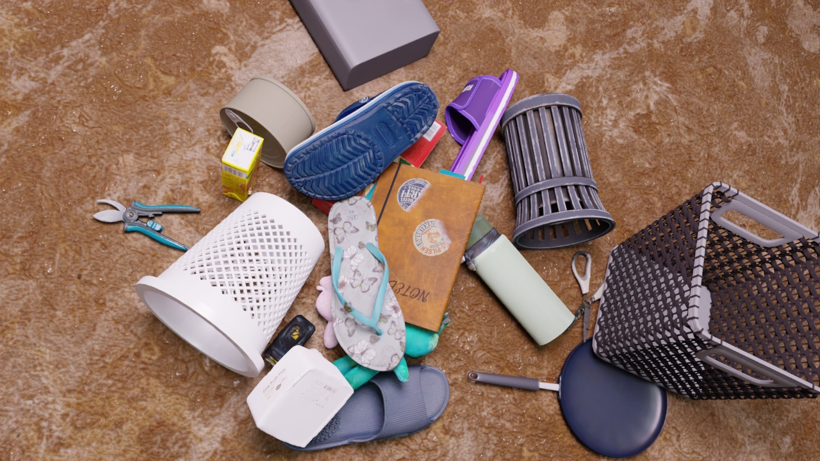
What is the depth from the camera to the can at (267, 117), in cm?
90.5
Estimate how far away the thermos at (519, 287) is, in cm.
96.1
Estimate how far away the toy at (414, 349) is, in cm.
85.7
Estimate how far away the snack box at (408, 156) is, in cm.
96.7
